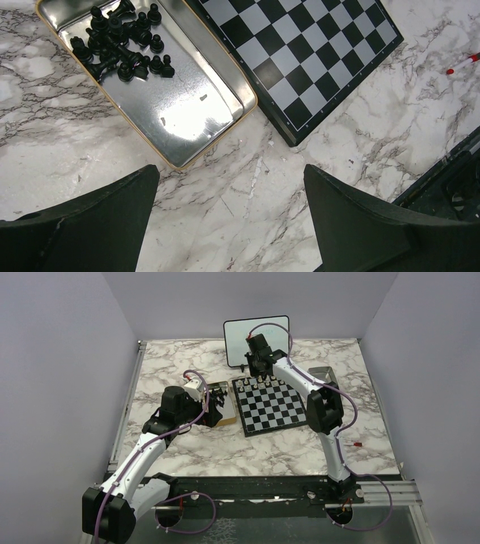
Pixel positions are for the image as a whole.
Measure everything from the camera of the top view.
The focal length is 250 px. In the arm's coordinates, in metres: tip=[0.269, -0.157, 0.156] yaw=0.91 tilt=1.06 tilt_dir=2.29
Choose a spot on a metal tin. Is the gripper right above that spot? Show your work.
Metal tin: pixel (186, 108)
Spot straight below the gripper: (195, 174)
Error right in the image ≈ -0.013 m
Error up in the image ≈ 0.076 m
Image right, in the arm's axes = (cos(yaw), sin(yaw)) = (cos(0.91), sin(0.91)) = (0.614, 0.790)
Image up, in the arm's axes = (-sin(yaw), cos(yaw)) = (-0.790, 0.614)
Move = error right × image right + error up × image up = -0.013 × (0.614, 0.790) + 0.076 × (-0.790, 0.614) = (-0.068, 0.036) m
New position = tip + move = (0.269, -0.157) + (-0.068, 0.036) = (0.201, -0.121) m
Length of the move = √((-0.068)² + 0.036²) = 0.077 m
Lined up (within 0.02 m)? 0.077 ≥ 0.02, so no
